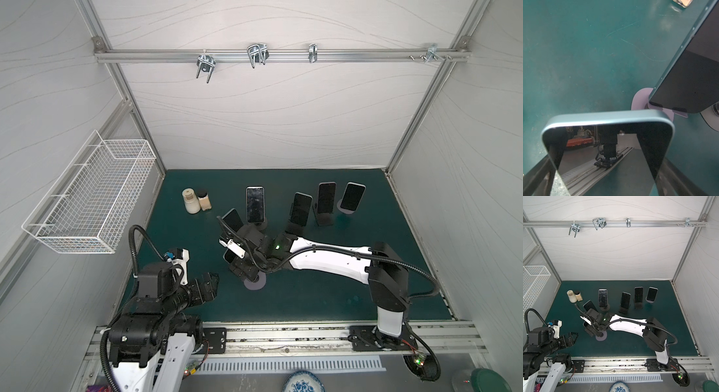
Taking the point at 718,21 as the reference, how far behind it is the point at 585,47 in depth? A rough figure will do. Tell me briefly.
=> Depth-wise, the point at 585,47 exceeds the point at 718,21 by 6 inches.
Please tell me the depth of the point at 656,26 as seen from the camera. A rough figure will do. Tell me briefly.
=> From the viewpoint of this photo, the point at 656,26 is 11 inches away.
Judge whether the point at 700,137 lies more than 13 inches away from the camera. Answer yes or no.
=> No
